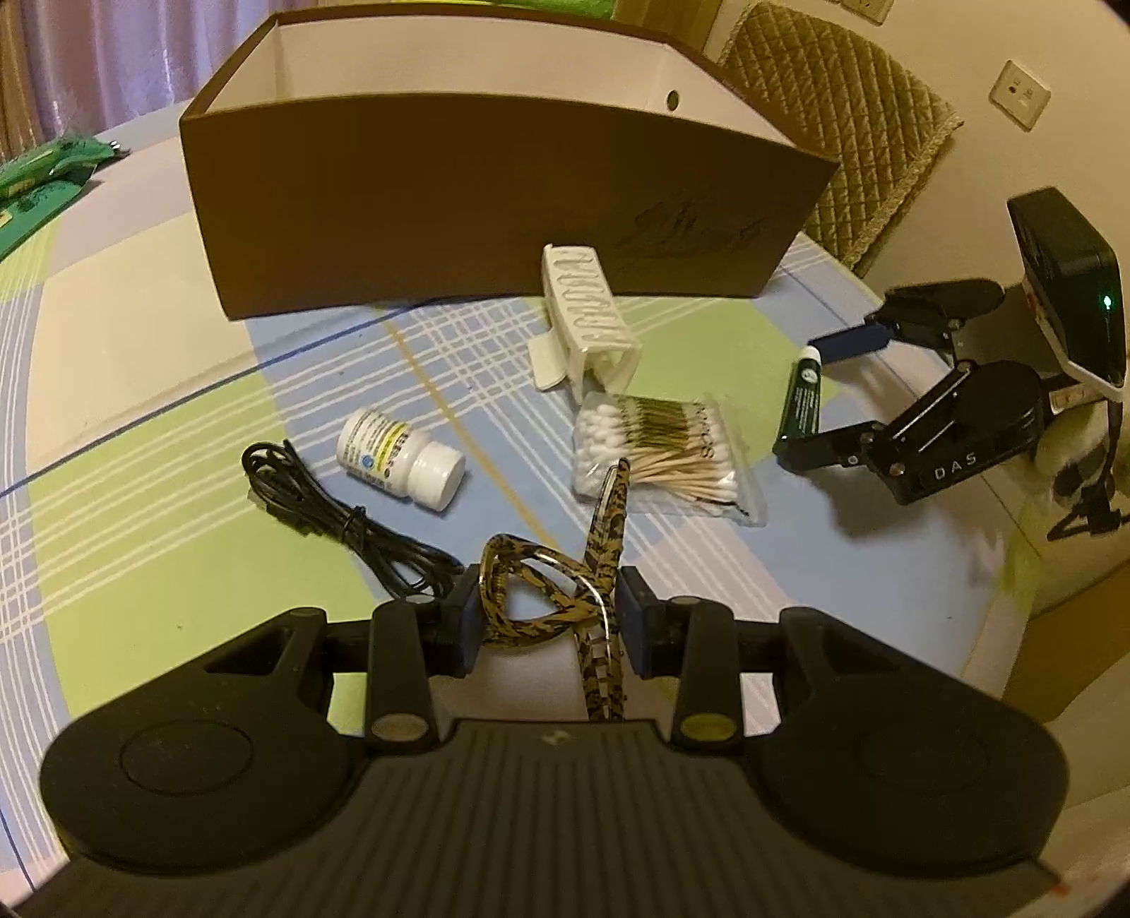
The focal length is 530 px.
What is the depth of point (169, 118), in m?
0.344
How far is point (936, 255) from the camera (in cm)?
65.2
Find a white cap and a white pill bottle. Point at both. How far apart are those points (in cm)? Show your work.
White cap: at (437, 469), depth ≈ 18.8 cm
White pill bottle: at (382, 450), depth ≈ 18.7 cm
Difference in the image plane ≈ 2.2 cm
Depth difference = 18.8 − 18.7 = 0.1 cm
Distance = √(difference in the image plane² + depth difference²) = √(2.2² + 0.1²) = 2.2 cm
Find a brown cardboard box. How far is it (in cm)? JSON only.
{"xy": [402, 151], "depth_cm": 18.5}
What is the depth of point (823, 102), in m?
0.630
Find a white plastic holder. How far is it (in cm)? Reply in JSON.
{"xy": [590, 336], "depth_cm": 21.3}
